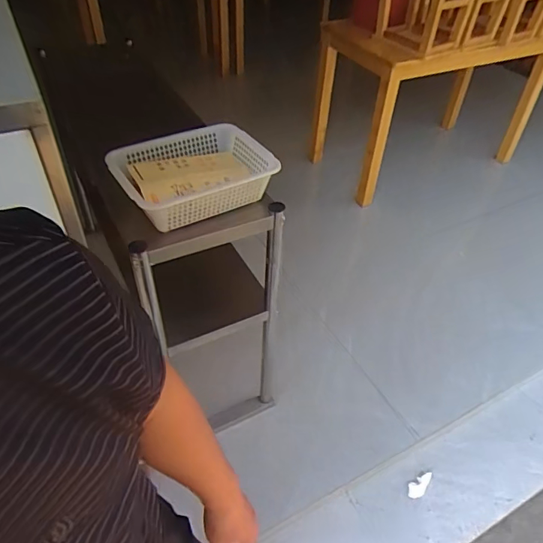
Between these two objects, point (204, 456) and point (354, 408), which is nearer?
point (204, 456)

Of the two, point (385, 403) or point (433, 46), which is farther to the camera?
point (433, 46)

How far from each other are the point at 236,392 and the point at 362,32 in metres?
1.78

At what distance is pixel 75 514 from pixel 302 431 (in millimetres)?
1576

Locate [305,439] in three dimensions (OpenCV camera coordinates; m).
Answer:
(0.127, 0.629, 1.708)

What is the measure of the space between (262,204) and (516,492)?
134.8 cm

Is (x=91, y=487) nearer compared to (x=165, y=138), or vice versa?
(x=91, y=487)

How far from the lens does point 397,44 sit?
6.932 feet

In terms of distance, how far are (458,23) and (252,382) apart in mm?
1952

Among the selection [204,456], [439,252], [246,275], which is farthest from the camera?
[439,252]

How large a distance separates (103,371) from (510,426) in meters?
1.81

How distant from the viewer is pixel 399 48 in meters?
2.10

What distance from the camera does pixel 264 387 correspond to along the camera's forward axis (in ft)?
5.36

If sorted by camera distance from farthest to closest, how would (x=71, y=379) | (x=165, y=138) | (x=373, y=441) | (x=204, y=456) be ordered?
(x=373, y=441) > (x=165, y=138) > (x=204, y=456) > (x=71, y=379)

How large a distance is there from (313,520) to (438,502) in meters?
0.43

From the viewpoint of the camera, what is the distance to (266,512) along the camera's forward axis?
1.44m

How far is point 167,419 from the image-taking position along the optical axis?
1.563 feet

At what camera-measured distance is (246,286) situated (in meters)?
1.45

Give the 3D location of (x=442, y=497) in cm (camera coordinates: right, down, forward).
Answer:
(56.9, 75.6, 151.4)

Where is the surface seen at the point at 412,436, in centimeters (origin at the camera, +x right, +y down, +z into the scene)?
(49.9, 58.5, 161.3)

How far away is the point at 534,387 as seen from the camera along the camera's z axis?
1799mm

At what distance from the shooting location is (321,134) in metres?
2.69

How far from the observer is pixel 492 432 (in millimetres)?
1653
